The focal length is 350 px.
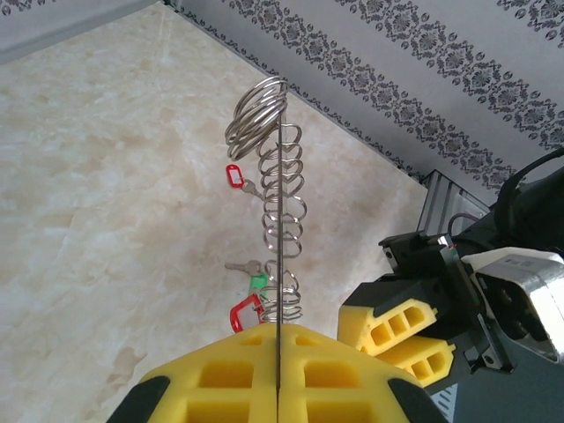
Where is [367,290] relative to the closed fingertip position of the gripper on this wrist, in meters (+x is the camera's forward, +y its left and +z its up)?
(0.139, -0.060, -0.017)

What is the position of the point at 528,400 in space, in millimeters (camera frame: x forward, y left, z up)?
(538, -395, -292)

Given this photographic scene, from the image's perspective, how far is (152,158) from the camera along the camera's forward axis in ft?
1.730

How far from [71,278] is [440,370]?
0.388 meters

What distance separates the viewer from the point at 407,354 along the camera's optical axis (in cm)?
20.5

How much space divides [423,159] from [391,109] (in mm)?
139

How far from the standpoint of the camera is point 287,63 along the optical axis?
2.579ft

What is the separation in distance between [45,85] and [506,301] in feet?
2.076

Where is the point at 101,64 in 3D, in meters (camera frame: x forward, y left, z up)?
(0.587, 0.298, 0.256)

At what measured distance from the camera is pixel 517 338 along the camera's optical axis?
185 millimetres

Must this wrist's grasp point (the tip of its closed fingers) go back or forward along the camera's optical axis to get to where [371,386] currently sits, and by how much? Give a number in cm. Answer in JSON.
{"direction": "back", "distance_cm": 3.2}

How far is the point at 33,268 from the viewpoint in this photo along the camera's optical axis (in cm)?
39.0

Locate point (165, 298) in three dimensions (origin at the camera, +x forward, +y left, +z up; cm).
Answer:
(42.7, 13.7, -10.4)

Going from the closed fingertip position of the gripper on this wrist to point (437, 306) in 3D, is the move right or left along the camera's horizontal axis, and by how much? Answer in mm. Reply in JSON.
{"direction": "right", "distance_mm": 98}

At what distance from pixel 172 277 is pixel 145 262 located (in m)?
0.039

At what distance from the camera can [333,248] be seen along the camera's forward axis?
0.563 m

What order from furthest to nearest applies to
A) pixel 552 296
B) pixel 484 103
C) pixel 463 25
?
pixel 484 103
pixel 463 25
pixel 552 296

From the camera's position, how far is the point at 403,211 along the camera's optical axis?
673 mm

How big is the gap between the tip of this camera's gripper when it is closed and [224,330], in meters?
0.363

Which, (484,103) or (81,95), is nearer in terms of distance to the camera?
(81,95)

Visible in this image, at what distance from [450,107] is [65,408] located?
0.770 m

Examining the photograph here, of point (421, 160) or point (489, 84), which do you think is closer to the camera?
point (489, 84)

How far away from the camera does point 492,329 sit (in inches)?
8.31

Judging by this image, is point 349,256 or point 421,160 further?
point 421,160

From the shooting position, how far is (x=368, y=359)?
0.072m

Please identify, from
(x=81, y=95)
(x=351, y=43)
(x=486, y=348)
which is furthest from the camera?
(x=351, y=43)

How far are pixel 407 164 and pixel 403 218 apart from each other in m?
0.206
